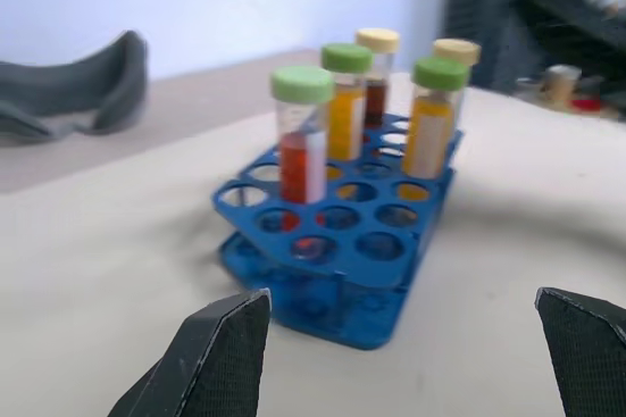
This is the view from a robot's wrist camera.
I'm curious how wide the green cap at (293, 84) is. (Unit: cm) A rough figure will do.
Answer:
Just about 3 cm.
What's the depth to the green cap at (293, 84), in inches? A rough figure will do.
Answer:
Estimated at 9 in.
